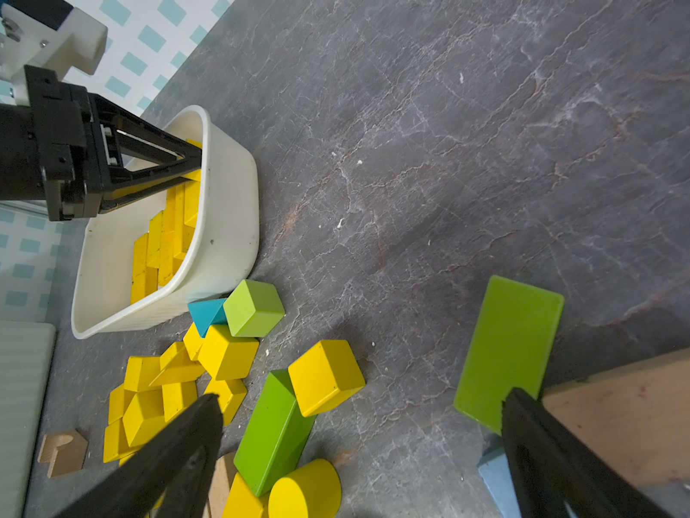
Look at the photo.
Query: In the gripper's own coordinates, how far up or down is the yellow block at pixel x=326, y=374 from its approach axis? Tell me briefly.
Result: Go 4.5 cm down.
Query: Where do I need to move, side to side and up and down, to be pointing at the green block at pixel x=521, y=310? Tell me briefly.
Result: The offset is 6.8 cm right and 1.3 cm up.
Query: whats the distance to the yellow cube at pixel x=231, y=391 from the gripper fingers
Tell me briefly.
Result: I estimate 17.1 cm.
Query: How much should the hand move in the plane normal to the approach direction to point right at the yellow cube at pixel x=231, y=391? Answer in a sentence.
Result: It's 10.0 cm left and 10.4 cm down in the gripper's frame.
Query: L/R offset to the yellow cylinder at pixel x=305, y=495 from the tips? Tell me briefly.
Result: Maybe 2.9 cm left.
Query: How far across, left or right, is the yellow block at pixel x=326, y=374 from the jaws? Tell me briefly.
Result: Just about 1.9 cm left.
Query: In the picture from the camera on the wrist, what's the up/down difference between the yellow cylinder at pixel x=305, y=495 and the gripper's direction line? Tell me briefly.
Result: Nudge it 9.3 cm down.
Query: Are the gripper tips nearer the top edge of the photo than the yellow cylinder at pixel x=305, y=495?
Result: Yes.
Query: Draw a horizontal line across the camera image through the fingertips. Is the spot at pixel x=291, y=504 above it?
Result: No.
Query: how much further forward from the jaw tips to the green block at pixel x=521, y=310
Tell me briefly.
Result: Something like 3.6 cm.
